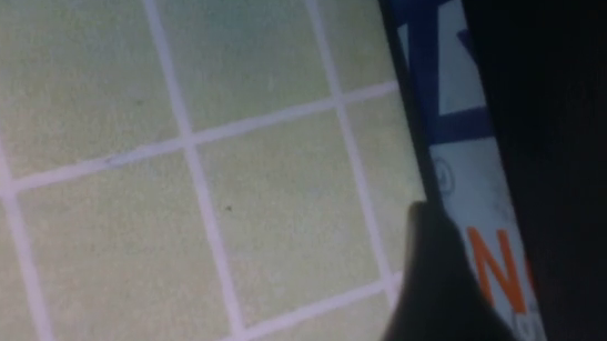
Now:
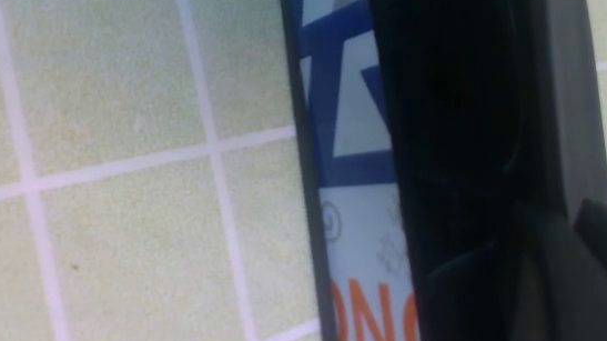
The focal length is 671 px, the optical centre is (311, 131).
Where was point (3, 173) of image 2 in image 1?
[165, 131]
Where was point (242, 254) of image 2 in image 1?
[371, 196]
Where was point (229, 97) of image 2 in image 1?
[348, 54]
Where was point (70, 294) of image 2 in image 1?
[226, 232]
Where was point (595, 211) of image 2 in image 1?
on the gripper
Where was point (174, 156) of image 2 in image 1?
[304, 110]
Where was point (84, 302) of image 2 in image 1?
[239, 239]
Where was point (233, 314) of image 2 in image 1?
[367, 250]
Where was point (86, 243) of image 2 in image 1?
[236, 188]
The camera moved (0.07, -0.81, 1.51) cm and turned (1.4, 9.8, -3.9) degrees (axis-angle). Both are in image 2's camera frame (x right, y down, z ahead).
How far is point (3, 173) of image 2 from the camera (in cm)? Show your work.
In image 1: (165, 131)
Lens distortion: small
With the camera's turn undone = (165, 131) rotated by (-1.4, -9.8, 3.9) degrees = (39, 133)
Parallax in y = 133 − 173 = -40 px
Pixels from centre = 133 − 131 = 2 px
Depth = (focal length × move down − pixels from centre × move ahead) ÷ parallax = (671 × (-0.81) − 2 × 1.51) ÷ (-40) = (-543.51 − 3.02) ÷ (-40) = -546.53 ÷ (-40) = 13.7 cm
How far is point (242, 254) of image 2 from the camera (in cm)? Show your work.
In image 1: (371, 196)
Lens distortion: small
With the camera's turn undone = (371, 196) rotated by (-1.4, -9.8, 3.9) degrees = (251, 213)
Parallax in y = 213 − 254 = -41 px
Pixels from centre = 213 − 131 = 82 px
Depth = (focal length × move down − pixels from centre × move ahead) ÷ parallax = (671 × (-0.81) − 82 × 1.51) ÷ (-41) = (-543.51 − 123.82) ÷ (-41) = -667.33 ÷ (-41) = 16.3 cm
